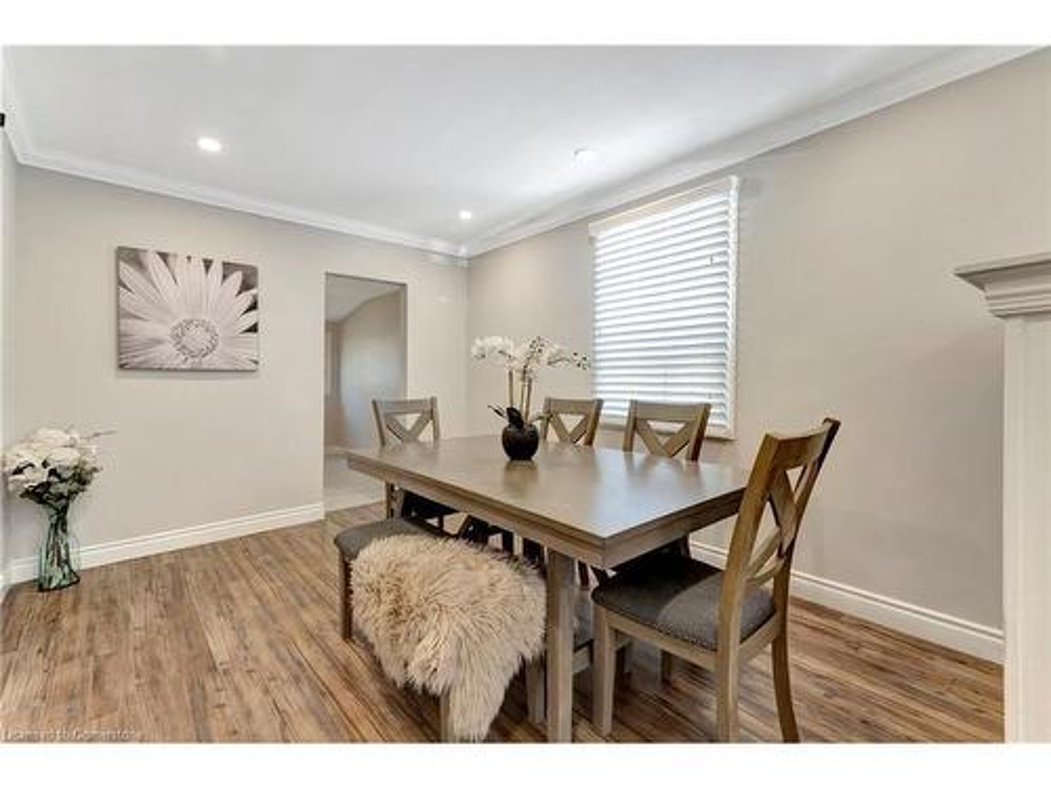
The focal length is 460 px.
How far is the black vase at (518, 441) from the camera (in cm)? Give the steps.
Edges: (501, 443), (539, 443)
Actual size ≈ 16.4 cm
Apparent size = 539 - 501 = 38 px
Depth = focal length × actual size / apparent size = 460 × 16.4 / 38 = 198.5 cm
